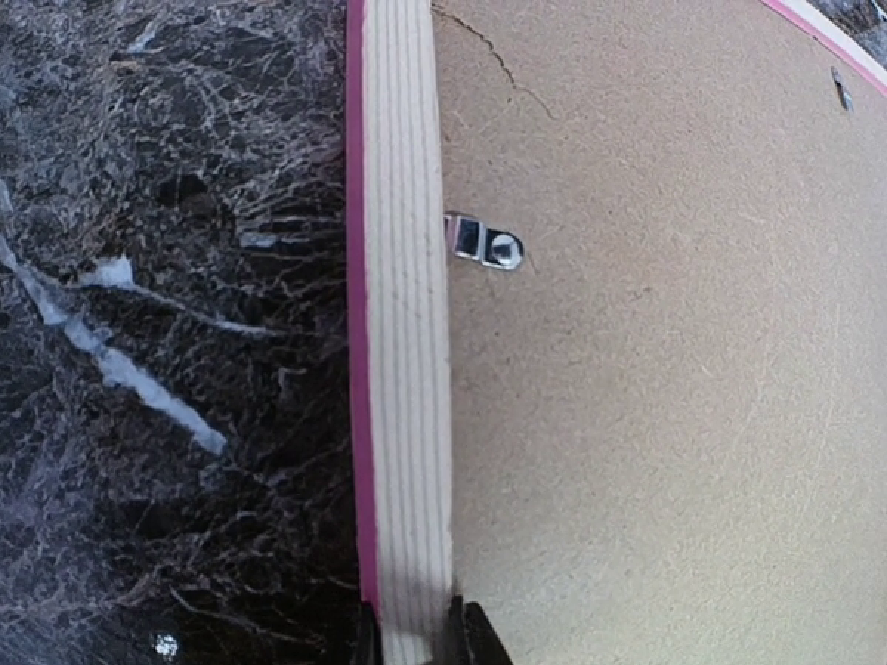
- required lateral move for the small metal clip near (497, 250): right
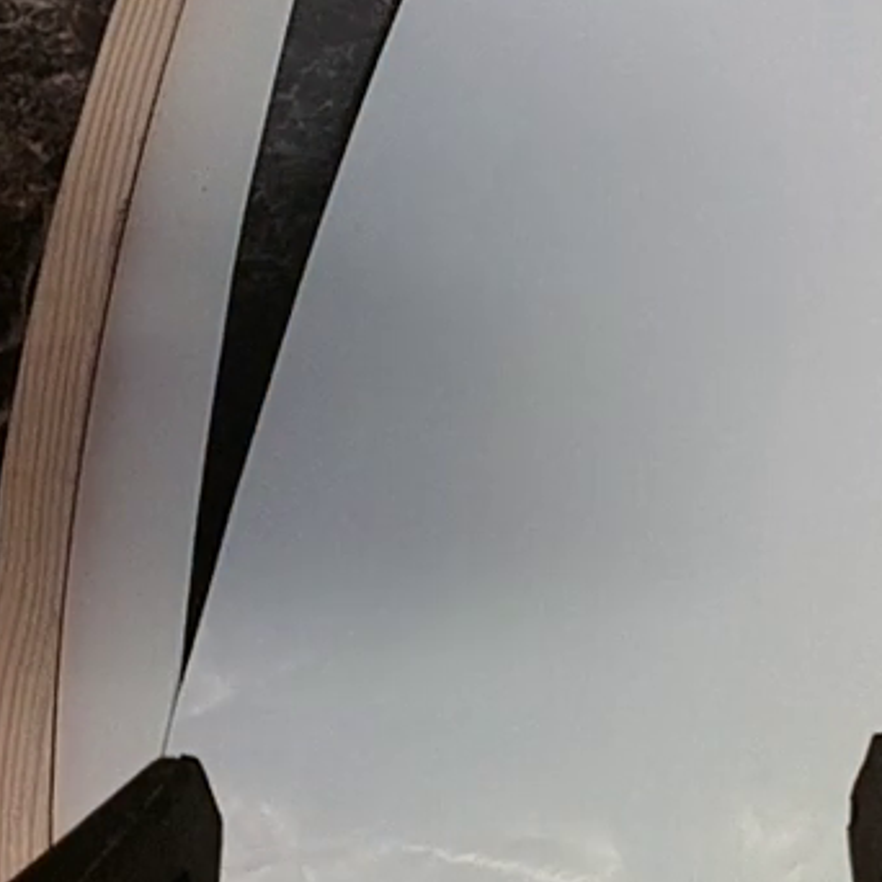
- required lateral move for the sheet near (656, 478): right
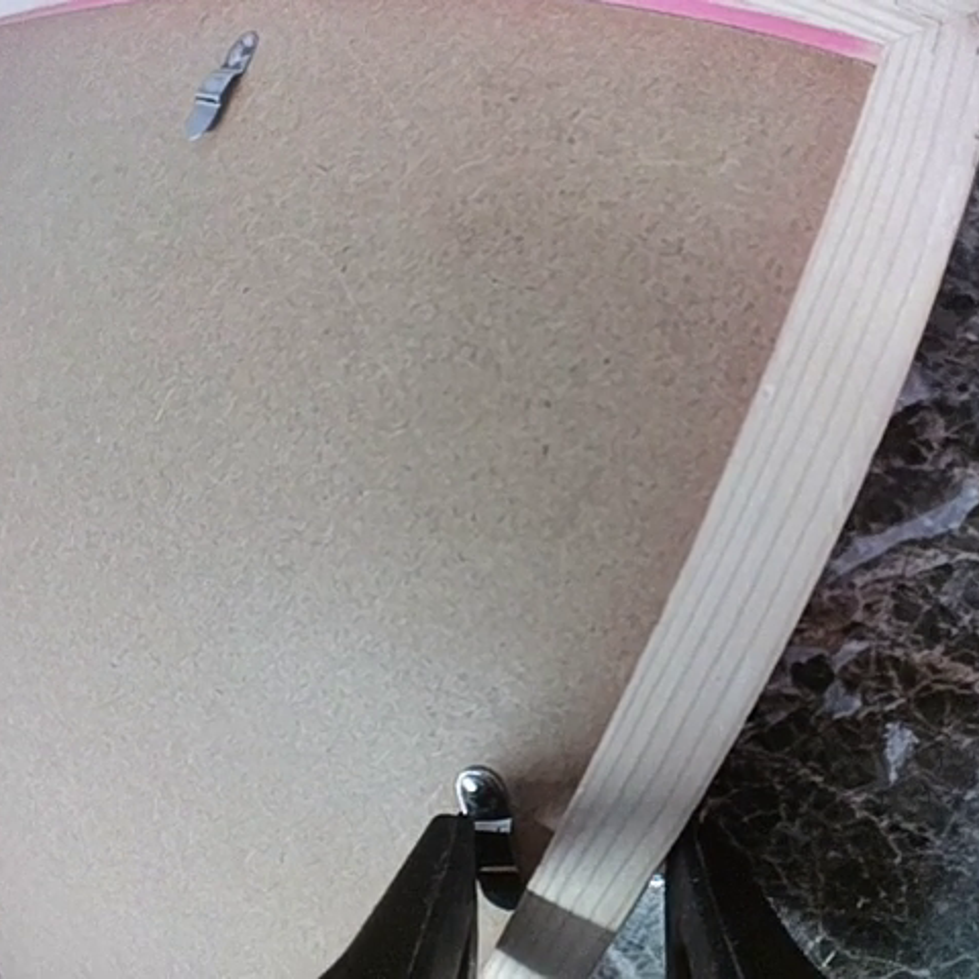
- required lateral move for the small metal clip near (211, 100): left
